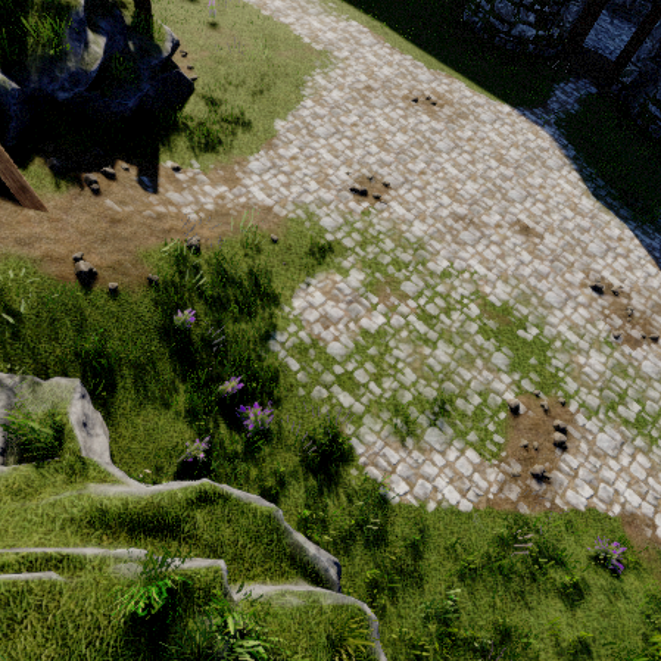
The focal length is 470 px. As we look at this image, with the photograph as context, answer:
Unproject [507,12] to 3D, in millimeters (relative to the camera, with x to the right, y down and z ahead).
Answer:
(7079, -12831, 20059)

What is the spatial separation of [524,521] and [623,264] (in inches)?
343

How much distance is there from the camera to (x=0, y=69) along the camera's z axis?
9457 mm

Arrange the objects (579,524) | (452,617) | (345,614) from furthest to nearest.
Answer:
(579,524) → (452,617) → (345,614)

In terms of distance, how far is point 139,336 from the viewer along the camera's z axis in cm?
901

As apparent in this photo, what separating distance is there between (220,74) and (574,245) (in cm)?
1222

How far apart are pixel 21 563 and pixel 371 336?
7.77m

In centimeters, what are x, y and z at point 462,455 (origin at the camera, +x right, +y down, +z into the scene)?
(268, 258, 971)

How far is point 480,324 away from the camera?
11754 millimetres

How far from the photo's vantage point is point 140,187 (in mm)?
11123

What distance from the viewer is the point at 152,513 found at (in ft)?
20.1

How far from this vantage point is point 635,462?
10436 millimetres

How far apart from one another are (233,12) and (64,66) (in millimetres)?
10302

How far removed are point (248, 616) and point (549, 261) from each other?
39.1 ft

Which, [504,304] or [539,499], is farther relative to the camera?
[504,304]

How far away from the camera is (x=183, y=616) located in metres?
5.33

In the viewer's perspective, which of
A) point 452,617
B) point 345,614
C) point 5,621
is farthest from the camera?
point 452,617

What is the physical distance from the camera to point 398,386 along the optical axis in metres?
10.3

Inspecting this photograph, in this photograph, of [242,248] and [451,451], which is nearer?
[451,451]

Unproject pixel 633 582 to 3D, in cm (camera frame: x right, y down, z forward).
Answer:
(549, 460, 876)

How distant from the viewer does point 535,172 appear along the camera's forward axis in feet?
51.8

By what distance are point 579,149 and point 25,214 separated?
1746 centimetres

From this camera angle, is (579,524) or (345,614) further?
(579,524)
